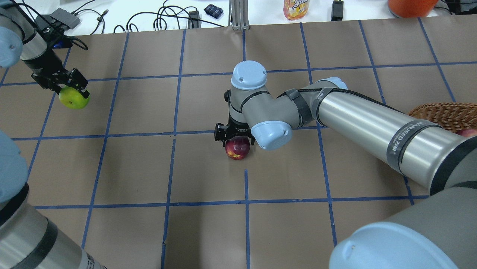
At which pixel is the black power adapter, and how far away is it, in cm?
(197, 24), 116.1 cm
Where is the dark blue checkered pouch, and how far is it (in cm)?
(215, 12), 120.9 cm
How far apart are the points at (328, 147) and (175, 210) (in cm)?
51.9
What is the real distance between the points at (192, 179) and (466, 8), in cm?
131.0
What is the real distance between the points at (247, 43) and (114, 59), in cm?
53.5
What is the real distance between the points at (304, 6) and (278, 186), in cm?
79.3
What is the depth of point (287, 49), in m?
1.01
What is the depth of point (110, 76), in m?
1.01
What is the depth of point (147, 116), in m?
0.93
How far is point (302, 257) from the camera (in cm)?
71.4
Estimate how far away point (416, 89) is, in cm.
91.0
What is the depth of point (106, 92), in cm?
98.5
